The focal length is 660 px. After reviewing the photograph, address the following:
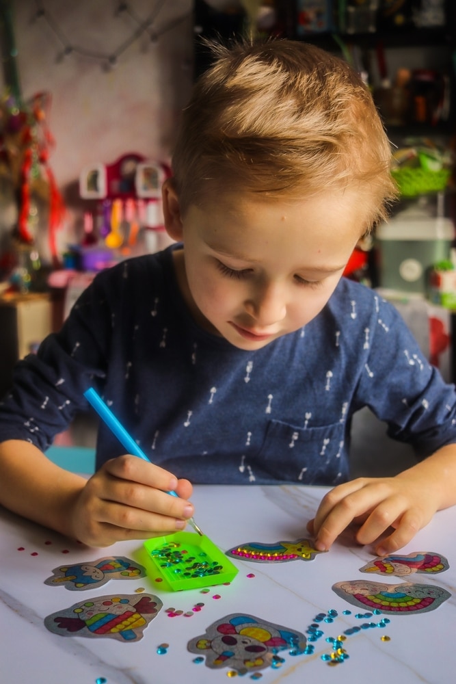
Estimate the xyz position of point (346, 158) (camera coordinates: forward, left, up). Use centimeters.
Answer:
(60, -11, 17)

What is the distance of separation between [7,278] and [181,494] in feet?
7.96

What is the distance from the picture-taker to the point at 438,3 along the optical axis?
2217mm

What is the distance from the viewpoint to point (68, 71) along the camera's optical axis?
2.74 metres

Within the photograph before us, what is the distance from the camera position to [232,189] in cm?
57

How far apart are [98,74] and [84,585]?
258 centimetres

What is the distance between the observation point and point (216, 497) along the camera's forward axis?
682mm

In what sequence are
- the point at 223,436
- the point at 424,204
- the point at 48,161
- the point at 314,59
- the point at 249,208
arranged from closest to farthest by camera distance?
the point at 249,208
the point at 314,59
the point at 223,436
the point at 424,204
the point at 48,161

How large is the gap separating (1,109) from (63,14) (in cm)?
47

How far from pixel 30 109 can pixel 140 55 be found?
0.51 m

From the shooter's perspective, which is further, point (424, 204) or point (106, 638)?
point (424, 204)

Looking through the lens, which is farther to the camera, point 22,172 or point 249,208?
point 22,172

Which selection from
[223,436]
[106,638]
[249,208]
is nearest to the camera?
[106,638]

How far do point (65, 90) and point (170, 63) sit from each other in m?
0.48

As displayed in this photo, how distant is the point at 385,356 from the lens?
0.84 m

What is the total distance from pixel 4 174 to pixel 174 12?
0.95 metres

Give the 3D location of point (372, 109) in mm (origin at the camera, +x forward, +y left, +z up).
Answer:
(675, -147, 236)

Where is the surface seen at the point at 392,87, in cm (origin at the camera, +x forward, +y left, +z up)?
(231, -57, 89)

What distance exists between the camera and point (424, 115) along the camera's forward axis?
7.55ft

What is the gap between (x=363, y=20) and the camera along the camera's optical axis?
227 cm

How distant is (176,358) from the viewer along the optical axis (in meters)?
0.85

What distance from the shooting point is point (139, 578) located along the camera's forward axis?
1.68 ft

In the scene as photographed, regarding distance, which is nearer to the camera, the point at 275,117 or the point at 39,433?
the point at 275,117
